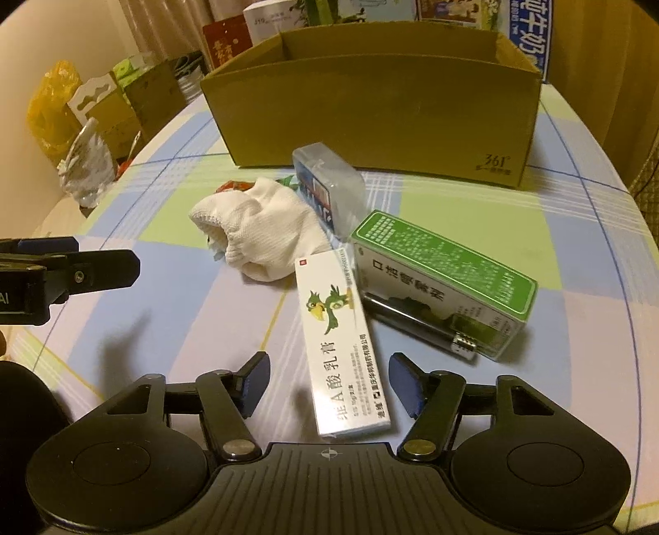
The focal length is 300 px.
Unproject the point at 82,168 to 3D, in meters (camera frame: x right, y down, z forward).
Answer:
(-0.973, -0.462, 0.867)

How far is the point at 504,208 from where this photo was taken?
0.259m

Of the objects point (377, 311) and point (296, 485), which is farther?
point (377, 311)

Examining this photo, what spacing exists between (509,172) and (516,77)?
10.4cm

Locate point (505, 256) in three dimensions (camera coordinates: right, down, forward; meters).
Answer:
(0.149, -0.024, 0.230)

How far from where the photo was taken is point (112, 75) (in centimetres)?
99.6

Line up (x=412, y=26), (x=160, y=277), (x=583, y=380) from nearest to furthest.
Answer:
1. (x=583, y=380)
2. (x=160, y=277)
3. (x=412, y=26)

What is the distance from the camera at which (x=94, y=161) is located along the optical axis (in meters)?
0.886

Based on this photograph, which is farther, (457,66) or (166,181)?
(166,181)

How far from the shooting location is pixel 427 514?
3.9 centimetres

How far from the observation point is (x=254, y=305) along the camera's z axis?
24.3cm

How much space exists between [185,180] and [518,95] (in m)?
0.410

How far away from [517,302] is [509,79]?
0.612ft

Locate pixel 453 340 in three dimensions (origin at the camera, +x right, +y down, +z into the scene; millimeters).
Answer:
(76, 34, 175)

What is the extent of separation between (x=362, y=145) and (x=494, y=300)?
0.213 metres

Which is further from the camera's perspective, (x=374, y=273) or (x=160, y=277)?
(x=160, y=277)

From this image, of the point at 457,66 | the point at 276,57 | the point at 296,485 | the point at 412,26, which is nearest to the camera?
the point at 296,485

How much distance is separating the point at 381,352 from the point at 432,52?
0.415 m

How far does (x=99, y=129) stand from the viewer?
2.906ft

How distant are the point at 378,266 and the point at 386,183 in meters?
0.146

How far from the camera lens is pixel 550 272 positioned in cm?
21.2

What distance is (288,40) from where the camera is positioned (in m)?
0.370

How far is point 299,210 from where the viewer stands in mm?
249
